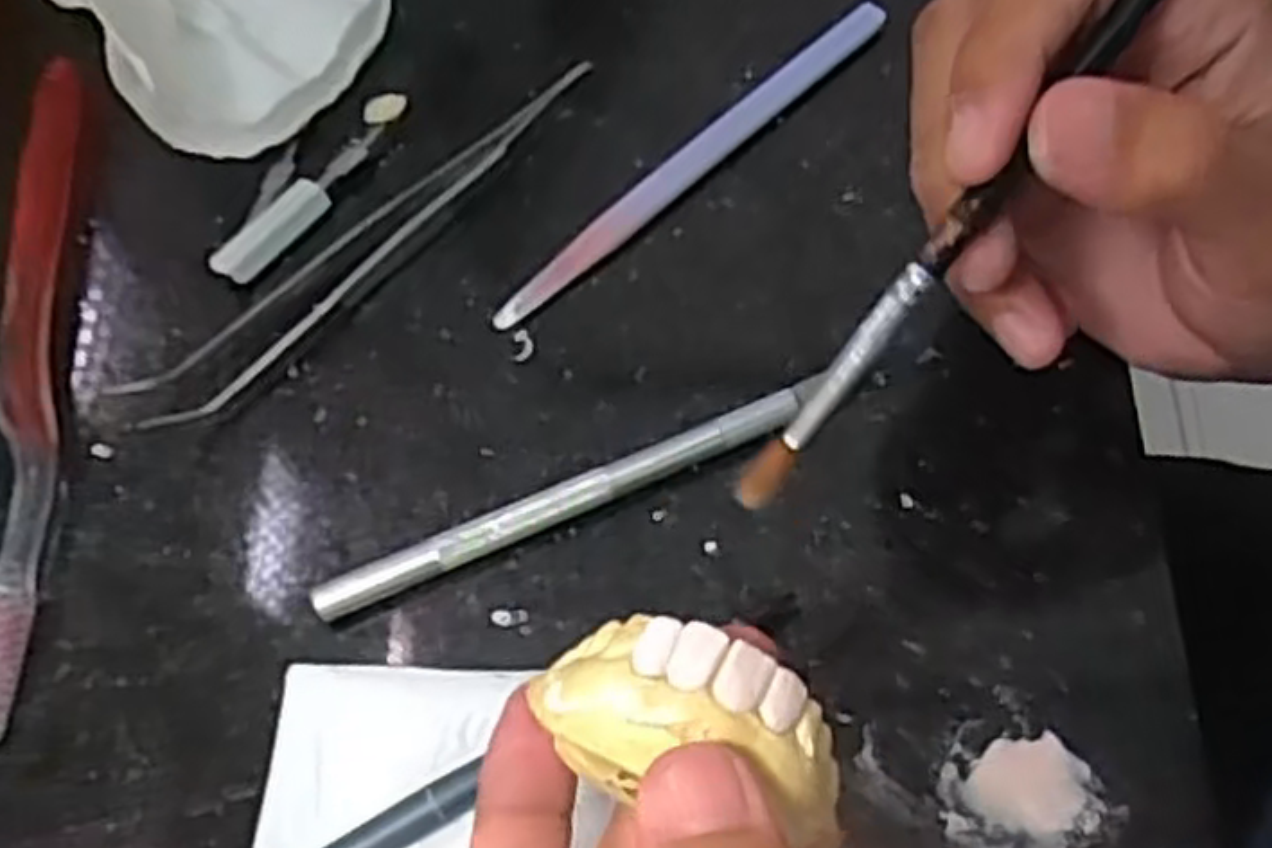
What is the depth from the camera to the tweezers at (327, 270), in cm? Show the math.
Edges: (86, 419), (589, 71)
Real size across the view ≈ 15.3 cm
Size in the image = sqrt((589 - 86)^2 + (419 - 71)^2) = 612 px
Focal length ≈ 1260 px
Distance = focal length * real size / size in the image = 1260 * 15.3 / 612 = 31.5 cm
